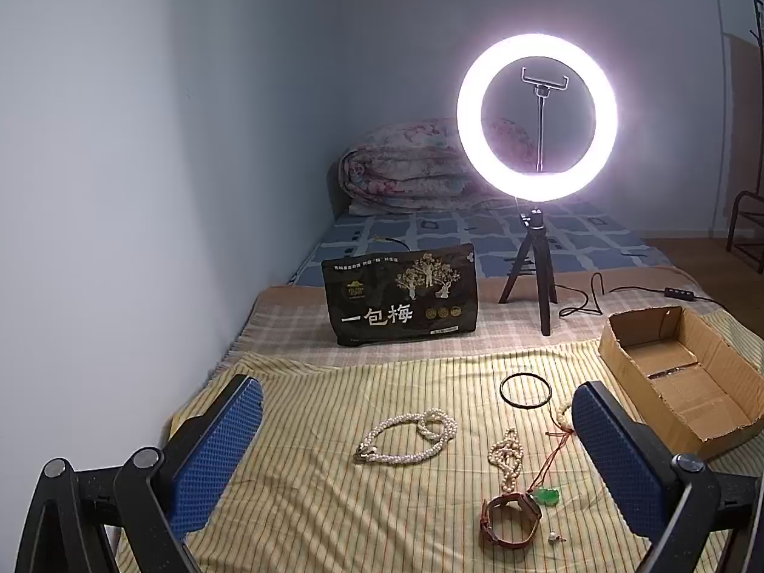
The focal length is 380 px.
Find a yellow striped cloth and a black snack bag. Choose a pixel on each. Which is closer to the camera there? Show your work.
Yellow striped cloth: pixel (319, 547), depth ≈ 27.9 cm
Black snack bag: pixel (423, 292), depth ≈ 58.5 cm
Compare the depths: 27.9 < 58.5
Closer to the camera: yellow striped cloth
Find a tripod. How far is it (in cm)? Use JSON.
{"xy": [534, 240], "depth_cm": 59.0}
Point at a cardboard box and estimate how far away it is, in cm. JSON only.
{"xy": [696, 393], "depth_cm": 39.3}
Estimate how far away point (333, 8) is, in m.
1.28
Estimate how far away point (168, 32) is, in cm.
37.9
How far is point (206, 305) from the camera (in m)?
0.54
